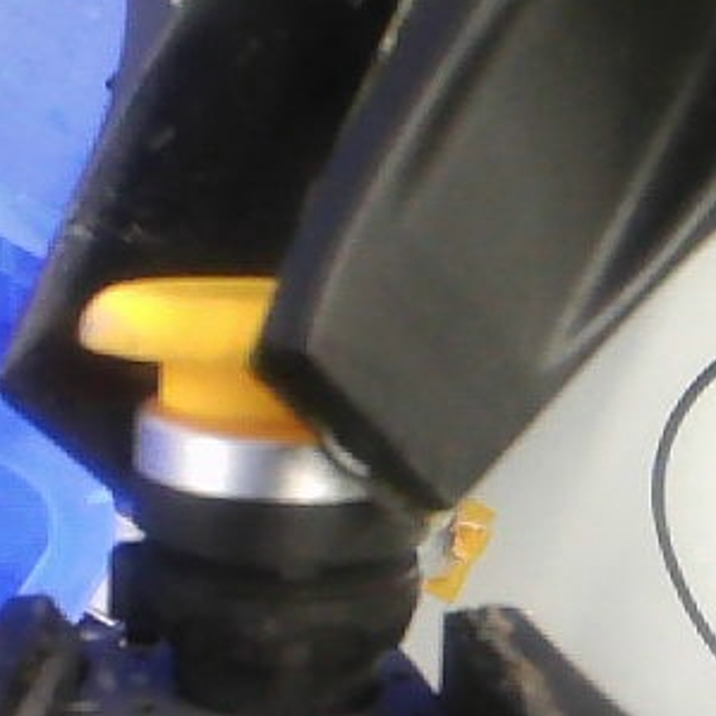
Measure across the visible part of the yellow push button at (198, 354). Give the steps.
Physical span ≈ 1.3 cm
Edge pixels: (198, 278), (198, 427)
Span in the image = 427 - 278 = 149 px
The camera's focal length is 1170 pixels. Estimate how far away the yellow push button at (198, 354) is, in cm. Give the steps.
Distance = focal length * physical span / span in the image = 1170 * 1.3 / 149 = 10.2 cm
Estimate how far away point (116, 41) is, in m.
0.555
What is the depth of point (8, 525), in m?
0.314
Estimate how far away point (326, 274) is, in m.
0.082
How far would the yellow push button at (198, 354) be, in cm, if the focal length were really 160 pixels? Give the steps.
Distance = focal length * physical span / span in the image = 160 * 1.3 / 149 = 1.4 cm
